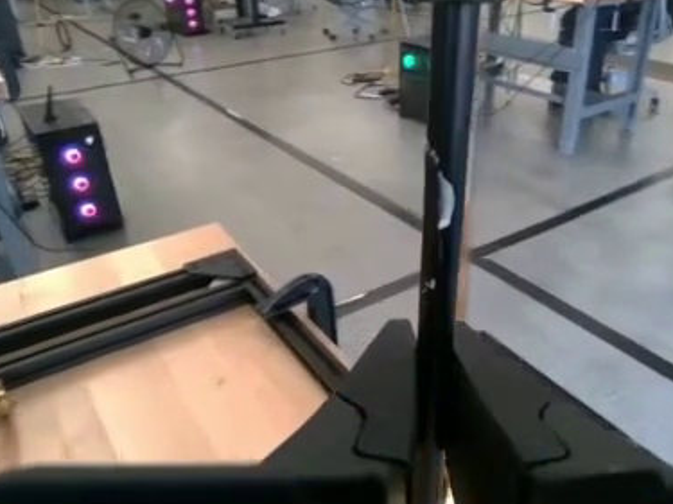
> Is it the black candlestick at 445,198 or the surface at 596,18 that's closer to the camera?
the black candlestick at 445,198
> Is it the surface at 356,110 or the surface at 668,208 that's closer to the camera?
the surface at 668,208
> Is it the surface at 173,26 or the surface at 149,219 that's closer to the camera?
the surface at 149,219
